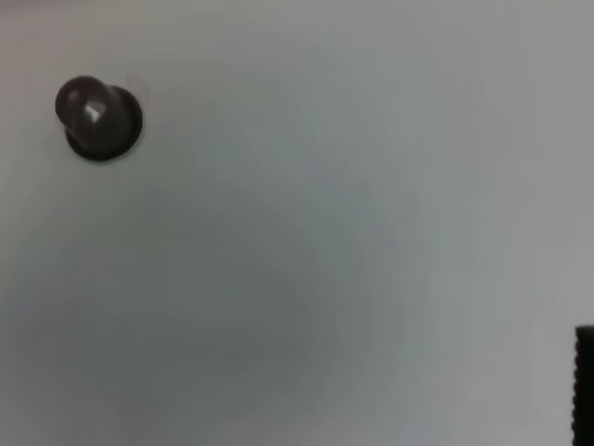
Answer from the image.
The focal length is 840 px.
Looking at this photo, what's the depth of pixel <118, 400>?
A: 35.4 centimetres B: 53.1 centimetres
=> A
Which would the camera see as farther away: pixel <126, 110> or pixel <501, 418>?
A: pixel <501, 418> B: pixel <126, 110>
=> B
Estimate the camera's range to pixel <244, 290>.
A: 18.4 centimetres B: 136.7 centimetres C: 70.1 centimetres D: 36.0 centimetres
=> D
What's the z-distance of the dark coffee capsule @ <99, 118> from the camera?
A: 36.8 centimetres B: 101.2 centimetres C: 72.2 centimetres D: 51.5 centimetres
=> A
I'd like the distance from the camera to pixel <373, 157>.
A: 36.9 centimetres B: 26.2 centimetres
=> A
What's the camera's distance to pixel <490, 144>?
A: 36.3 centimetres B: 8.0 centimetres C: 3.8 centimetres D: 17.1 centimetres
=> A
